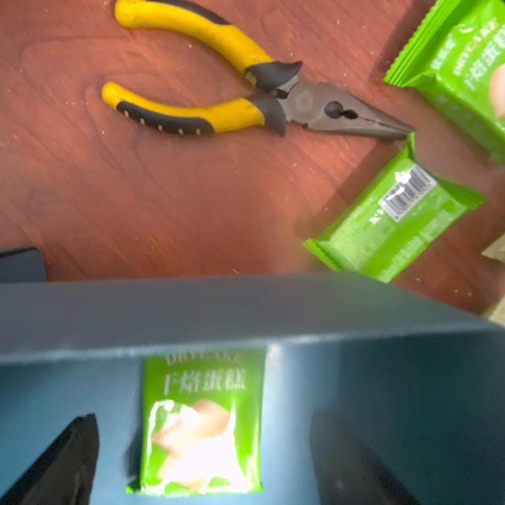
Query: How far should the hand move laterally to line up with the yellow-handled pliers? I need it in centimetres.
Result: 5.8 right
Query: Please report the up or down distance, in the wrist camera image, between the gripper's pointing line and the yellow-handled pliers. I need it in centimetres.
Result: 7.5 up
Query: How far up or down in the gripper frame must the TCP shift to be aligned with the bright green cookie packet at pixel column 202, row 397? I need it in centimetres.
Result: 3.1 down
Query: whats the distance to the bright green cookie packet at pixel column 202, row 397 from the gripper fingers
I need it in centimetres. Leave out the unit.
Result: 4.4
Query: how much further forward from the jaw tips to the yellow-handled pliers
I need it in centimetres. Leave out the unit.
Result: 10.8
